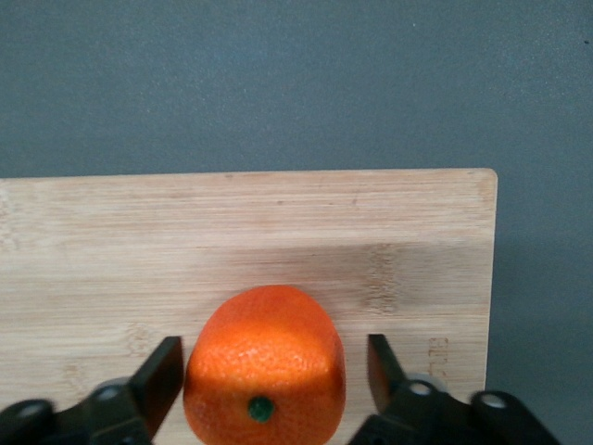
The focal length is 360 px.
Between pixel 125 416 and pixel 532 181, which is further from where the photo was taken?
pixel 532 181

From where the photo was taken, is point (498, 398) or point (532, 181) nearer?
point (498, 398)

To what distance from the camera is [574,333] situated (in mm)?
200

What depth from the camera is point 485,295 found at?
178 mm

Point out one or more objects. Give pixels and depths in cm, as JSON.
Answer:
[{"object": "board", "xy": [277, 232], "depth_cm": 17.3}, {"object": "orange", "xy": [264, 371], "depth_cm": 12.3}]

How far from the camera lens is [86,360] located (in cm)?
18.5

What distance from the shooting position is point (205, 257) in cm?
17.6

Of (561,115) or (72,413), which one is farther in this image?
(561,115)

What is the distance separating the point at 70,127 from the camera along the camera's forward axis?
0.180 meters

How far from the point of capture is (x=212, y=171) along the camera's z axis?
0.604 ft

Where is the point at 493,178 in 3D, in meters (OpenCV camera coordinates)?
(0.092, -0.023, 0.169)

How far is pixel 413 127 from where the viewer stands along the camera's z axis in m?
0.182

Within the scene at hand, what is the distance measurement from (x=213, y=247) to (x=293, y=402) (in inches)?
3.23

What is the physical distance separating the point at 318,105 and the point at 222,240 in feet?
0.270

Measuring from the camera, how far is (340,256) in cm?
17.5

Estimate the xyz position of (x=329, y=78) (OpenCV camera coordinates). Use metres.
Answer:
(0.015, -0.074, 0.178)

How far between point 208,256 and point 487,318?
144 millimetres

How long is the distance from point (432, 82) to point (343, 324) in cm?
12.9
